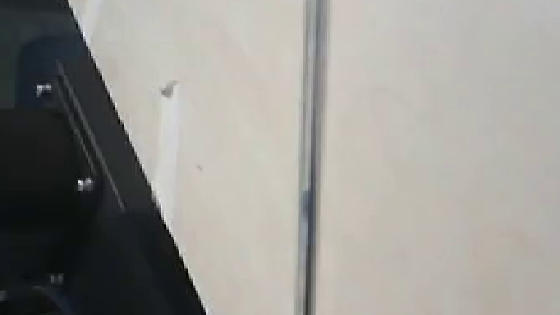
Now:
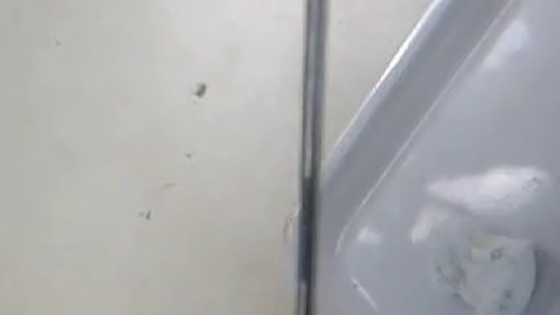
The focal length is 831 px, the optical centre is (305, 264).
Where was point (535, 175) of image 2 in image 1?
out of view
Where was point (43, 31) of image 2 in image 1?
out of view
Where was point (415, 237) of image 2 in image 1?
out of view
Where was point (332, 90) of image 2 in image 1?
out of view
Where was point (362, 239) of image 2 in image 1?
out of view
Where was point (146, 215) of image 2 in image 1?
out of view
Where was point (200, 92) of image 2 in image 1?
out of view
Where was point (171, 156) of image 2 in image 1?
out of view
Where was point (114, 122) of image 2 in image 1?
out of view
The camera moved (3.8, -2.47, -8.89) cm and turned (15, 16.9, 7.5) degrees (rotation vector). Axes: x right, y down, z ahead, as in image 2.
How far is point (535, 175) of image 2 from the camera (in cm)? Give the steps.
Match in image 1: out of view, so can't triangulate
Depth ≈ 22.5 cm
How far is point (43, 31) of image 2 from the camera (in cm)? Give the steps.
Match in image 1: out of view, so can't triangulate
Depth ≈ 36.8 cm
